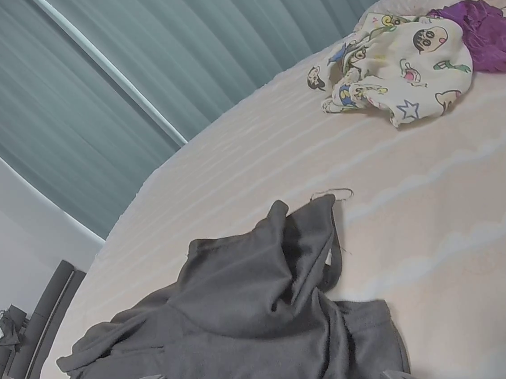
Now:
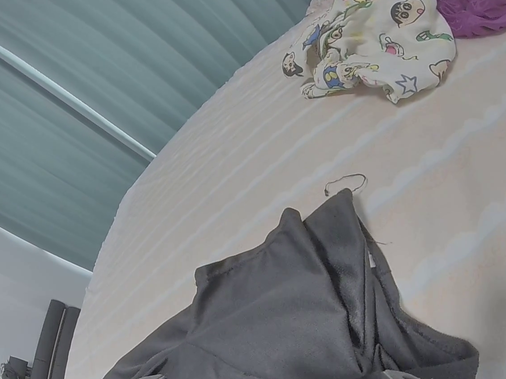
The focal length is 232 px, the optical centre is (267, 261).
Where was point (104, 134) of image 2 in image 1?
[142, 113]
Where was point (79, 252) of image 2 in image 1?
[97, 221]
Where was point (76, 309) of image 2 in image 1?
[82, 273]
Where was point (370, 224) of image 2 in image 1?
[339, 235]
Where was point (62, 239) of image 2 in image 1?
[84, 204]
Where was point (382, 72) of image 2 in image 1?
[388, 96]
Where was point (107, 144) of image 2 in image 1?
[143, 123]
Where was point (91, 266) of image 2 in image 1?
[105, 235]
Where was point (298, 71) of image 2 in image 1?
[320, 86]
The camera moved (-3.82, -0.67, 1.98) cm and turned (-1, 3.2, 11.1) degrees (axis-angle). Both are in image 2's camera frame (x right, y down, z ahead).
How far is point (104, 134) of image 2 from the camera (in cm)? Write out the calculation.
Match in image 1: (142, 113)
Lens distortion: too large to triangulate
Depth ~ 130.1 cm
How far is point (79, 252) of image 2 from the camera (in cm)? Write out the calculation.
Match in image 1: (97, 221)
Lens distortion: too large to triangulate
Depth ~ 202.2 cm
